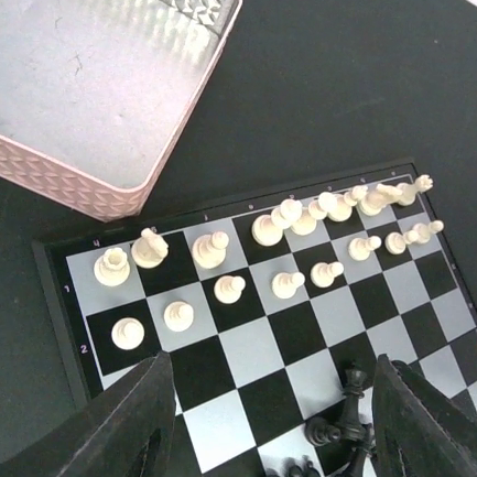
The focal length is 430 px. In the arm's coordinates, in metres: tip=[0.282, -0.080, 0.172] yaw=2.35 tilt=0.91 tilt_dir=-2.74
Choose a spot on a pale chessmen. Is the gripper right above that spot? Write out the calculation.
Pale chessmen: at (282, 225)
Where the gripper would land: (151, 394)
Error right in the picture ≈ 0.056 m
Error up in the picture ≈ 0.091 m
Picture right, in the arm's axes = (cos(yaw), sin(yaw)) = (cos(2.35), sin(2.35)) = (-0.703, 0.711)
Picture up, in the arm's axes = (-sin(yaw), cos(yaw)) = (-0.711, -0.703)
Move = error right * picture right + error up * picture up = 0.056 * (-0.703, 0.711) + 0.091 * (-0.711, -0.703) = (-0.104, -0.024) m
New position = tip + move = (0.282, -0.080) + (-0.104, -0.024) = (0.178, -0.104) m
Length of the move = sqrt((-0.104)^2 + (-0.024)^2) = 0.107 m
Lined up (within 0.02 m)? 0.107 >= 0.02, so no
